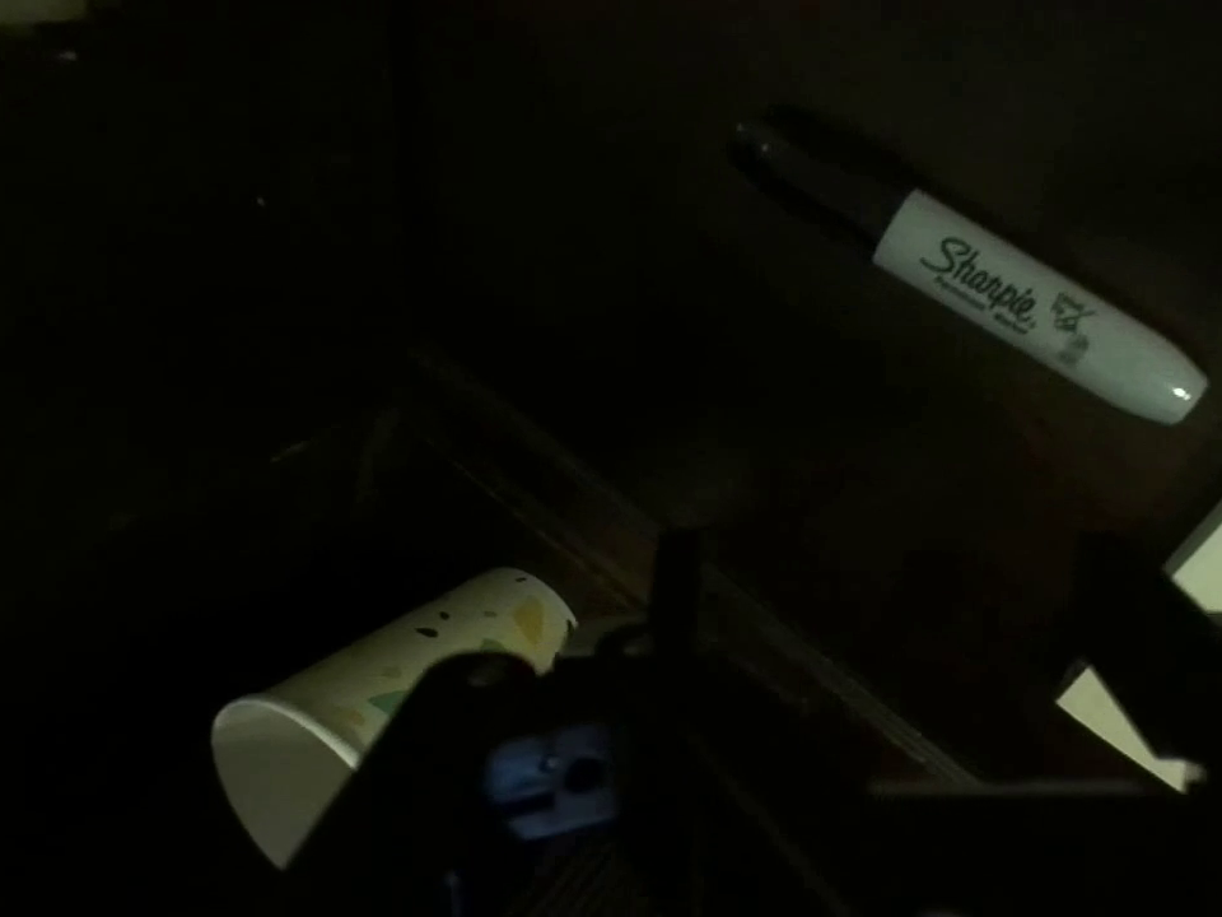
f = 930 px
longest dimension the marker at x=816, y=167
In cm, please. 13.7cm
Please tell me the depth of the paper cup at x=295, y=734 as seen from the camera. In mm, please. 294mm
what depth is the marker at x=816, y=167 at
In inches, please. 9.8in
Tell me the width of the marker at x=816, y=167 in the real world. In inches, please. 0.8in
